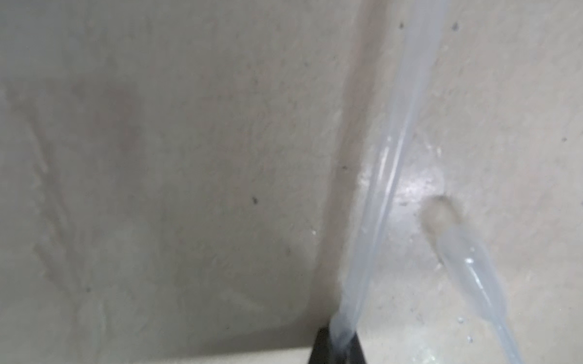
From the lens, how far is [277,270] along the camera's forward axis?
90 millimetres

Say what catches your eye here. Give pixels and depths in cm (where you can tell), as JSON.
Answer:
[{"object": "long thin rod", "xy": [400, 117], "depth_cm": 7.3}, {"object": "sandy tabletop", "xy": [92, 131], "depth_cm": 7.2}, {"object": "clear dropper", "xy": [473, 274]}]

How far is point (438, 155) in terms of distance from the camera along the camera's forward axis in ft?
0.25

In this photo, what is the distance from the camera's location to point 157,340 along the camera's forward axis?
3.82 inches

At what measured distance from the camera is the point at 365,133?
2.91 inches

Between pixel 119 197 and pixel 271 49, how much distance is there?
0.147ft

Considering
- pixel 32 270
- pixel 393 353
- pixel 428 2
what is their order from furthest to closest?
pixel 393 353
pixel 32 270
pixel 428 2

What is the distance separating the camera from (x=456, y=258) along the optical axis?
9.2cm

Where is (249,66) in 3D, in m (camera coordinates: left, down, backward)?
(0.008, -0.022, -0.067)

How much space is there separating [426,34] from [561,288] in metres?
0.10

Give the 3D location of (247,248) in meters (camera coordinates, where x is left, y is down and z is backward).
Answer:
(0.010, 0.015, -0.086)

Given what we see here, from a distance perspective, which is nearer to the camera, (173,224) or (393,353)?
(173,224)

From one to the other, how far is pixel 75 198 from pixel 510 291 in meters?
0.12

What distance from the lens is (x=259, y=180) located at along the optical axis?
7.8cm

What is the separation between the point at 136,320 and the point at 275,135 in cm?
5.9

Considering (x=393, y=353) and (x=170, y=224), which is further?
(x=393, y=353)

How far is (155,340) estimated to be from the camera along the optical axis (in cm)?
9.7

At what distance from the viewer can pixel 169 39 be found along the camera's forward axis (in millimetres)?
65
